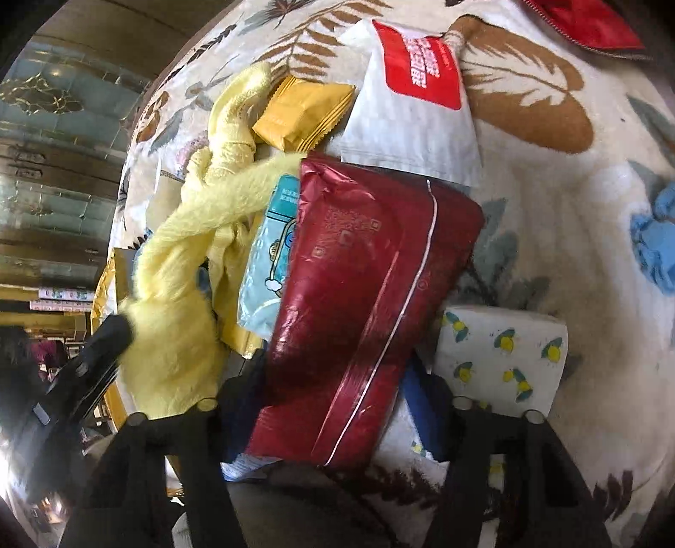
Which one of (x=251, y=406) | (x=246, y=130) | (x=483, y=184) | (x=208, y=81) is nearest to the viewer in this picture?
(x=251, y=406)

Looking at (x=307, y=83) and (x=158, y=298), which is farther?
(x=307, y=83)

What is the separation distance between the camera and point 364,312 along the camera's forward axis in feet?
0.29

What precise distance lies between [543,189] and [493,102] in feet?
0.19

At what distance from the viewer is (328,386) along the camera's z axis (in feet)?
0.32

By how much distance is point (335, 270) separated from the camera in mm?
88

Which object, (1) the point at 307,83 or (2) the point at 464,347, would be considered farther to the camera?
(1) the point at 307,83

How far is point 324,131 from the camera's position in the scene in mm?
138

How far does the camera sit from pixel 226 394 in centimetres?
7.7

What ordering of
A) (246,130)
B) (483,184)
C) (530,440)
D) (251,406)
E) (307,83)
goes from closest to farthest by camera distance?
(530,440), (251,406), (483,184), (307,83), (246,130)

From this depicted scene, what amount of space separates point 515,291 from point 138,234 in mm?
384

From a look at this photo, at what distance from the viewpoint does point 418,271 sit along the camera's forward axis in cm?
8.8

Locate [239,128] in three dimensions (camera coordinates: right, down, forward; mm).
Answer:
(-69, -105, 157)

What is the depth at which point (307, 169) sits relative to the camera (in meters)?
0.09

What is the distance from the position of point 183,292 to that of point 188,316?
0.044 feet

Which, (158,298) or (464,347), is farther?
(158,298)

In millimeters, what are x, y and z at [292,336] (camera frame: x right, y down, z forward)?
(-17, 23, 93)

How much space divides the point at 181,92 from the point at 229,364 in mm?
407

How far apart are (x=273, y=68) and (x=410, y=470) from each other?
0.32 meters

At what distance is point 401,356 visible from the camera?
0.09 metres

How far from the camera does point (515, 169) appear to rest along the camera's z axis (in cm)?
10.1

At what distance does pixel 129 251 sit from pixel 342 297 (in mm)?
306

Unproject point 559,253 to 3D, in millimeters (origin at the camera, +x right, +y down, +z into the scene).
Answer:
(103, -11, 89)
